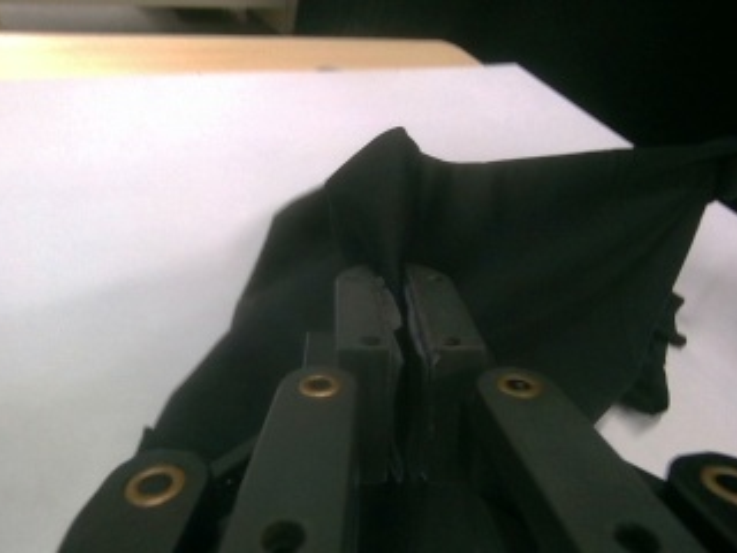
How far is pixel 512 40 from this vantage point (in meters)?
1.25

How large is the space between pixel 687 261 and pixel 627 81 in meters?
0.80

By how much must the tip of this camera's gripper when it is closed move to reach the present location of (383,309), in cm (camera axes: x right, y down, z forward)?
(-0.1, -0.1, -1.7)

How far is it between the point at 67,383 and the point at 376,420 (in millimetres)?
142

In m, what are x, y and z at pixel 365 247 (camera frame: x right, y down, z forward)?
(-0.001, -0.008, 0.137)

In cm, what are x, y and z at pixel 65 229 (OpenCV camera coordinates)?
(-13.6, -2.1, 21.6)

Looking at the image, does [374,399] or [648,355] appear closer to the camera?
[374,399]

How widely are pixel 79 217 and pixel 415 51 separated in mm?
465

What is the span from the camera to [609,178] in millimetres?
198

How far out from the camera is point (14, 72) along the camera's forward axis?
1.028 feet

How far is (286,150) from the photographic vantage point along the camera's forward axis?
0.32 m

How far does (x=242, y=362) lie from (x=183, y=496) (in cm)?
13.7

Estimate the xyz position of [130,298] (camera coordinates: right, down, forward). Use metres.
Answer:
(-0.100, 0.009, 0.203)

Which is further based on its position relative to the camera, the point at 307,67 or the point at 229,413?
the point at 307,67

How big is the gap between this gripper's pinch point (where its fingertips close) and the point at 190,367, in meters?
0.11

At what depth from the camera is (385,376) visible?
81 mm

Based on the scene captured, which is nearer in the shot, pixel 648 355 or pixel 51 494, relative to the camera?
pixel 51 494

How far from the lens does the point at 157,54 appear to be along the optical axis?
1.281ft

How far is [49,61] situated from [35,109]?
4.00 inches

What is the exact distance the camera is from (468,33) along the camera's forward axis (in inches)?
53.09

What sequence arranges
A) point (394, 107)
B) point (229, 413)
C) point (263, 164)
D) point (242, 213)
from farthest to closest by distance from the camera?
point (394, 107) > point (263, 164) > point (242, 213) > point (229, 413)

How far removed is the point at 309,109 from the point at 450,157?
0.11 meters

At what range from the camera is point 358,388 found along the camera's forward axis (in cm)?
7.3

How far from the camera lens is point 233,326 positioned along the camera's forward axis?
0.20 metres

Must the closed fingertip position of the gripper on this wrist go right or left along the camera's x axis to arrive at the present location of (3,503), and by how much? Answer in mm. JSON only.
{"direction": "left", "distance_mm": 111}

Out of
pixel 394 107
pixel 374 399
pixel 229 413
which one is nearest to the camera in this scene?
pixel 374 399

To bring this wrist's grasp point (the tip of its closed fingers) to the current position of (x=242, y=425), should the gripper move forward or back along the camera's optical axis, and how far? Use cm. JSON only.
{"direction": "forward", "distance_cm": 6.0}
